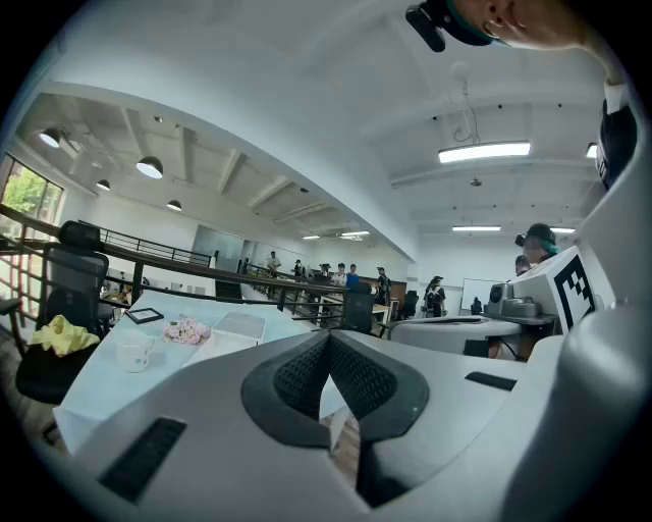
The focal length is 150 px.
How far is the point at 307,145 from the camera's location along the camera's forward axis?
1.76 metres

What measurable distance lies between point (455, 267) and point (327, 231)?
211.65 inches

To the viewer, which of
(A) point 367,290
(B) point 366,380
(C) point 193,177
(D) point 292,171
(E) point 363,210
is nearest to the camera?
(B) point 366,380

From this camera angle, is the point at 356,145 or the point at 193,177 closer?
the point at 356,145

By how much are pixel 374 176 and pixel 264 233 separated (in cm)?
540.4

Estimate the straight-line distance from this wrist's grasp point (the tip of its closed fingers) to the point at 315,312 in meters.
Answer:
3.64

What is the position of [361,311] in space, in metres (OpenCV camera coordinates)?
(0.515, 0.785, 2.158)

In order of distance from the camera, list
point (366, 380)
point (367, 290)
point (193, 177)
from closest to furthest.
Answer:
point (366, 380), point (367, 290), point (193, 177)

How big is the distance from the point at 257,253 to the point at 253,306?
18.587ft

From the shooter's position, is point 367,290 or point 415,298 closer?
point 367,290

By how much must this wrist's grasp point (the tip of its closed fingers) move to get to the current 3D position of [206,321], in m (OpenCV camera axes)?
(-0.652, 0.289, 0.559)

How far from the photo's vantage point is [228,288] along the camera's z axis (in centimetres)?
434.6

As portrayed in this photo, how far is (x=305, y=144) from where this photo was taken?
1738 millimetres

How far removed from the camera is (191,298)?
88.7cm

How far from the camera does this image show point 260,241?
653.3 centimetres

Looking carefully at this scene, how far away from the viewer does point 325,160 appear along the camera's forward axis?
6.596ft

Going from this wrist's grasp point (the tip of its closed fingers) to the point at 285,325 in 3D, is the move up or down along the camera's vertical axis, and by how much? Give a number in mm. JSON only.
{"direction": "down", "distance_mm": 421}

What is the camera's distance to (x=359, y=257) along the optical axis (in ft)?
21.40

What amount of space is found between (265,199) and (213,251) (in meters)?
3.08

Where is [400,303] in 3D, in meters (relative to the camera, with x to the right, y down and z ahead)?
(2.867, 1.736, 5.425)

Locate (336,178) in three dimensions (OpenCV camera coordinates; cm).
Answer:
(16.0, -119.9, 216.7)

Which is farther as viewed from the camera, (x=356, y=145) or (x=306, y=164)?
(x=356, y=145)

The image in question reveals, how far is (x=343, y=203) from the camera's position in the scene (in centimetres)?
226.9

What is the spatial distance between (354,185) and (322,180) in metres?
0.78

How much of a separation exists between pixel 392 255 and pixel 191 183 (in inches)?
341.84

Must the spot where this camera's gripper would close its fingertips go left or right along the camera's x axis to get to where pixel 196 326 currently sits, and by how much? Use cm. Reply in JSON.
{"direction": "left", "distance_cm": 52.6}

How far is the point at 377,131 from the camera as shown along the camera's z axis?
2351 millimetres
